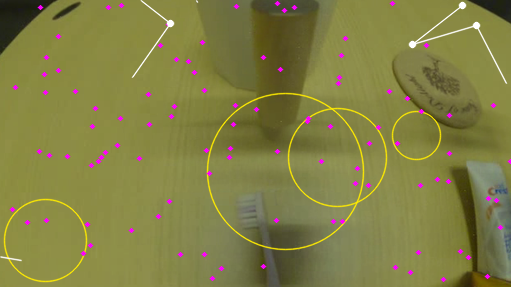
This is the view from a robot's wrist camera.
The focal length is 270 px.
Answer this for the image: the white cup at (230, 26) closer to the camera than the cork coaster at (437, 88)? yes
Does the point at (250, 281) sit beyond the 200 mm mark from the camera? no
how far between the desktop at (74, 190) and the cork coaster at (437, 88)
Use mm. Just about 283 mm.
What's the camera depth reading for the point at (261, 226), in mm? That's 131 mm.
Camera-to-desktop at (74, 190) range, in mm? I'd say 144 mm.
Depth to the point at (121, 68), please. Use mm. The point at (121, 68) sits about 195 mm away.
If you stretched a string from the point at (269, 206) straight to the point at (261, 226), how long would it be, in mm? They're about 13 mm apart.
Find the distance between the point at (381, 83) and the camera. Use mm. The depth is 179 mm.
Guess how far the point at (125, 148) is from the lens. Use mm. 157 mm from the camera.
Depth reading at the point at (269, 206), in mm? Maybe 138 mm.
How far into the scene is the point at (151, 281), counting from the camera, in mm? Around 118 mm.
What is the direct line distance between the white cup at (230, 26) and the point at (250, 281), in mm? Around 152 mm, point to point.
